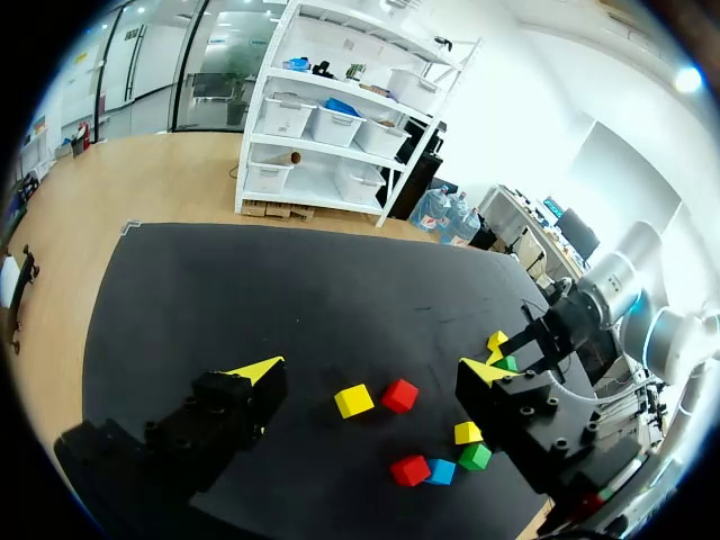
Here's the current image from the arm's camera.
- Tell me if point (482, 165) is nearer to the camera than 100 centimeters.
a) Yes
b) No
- b) No
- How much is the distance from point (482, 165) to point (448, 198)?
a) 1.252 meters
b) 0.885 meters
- b) 0.885 meters
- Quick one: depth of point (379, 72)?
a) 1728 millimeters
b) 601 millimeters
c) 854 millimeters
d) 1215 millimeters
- d) 1215 millimeters
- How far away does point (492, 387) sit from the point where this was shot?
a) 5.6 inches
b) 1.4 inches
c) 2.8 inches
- c) 2.8 inches
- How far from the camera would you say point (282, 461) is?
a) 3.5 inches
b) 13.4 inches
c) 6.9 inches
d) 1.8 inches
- c) 6.9 inches
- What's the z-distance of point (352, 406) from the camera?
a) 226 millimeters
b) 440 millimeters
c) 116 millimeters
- a) 226 millimeters
